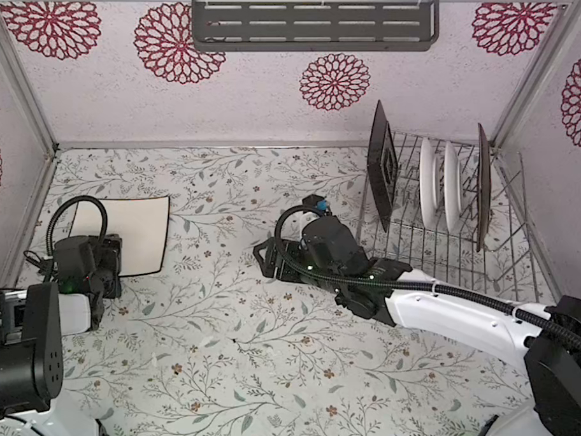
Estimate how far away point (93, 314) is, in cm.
73.4
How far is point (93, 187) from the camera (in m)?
1.153
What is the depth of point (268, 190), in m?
1.145
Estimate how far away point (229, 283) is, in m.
0.987
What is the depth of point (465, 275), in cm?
99.0
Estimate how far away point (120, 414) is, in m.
0.826
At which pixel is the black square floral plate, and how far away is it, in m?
(382, 162), 0.929 m
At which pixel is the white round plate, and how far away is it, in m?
(429, 166), 0.982 m
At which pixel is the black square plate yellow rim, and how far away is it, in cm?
(485, 162), 93.1 cm
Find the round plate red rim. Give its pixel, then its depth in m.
(453, 167), 0.982 m
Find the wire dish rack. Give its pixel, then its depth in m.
(463, 213), 1.013 m
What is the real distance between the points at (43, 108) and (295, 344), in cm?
82.9
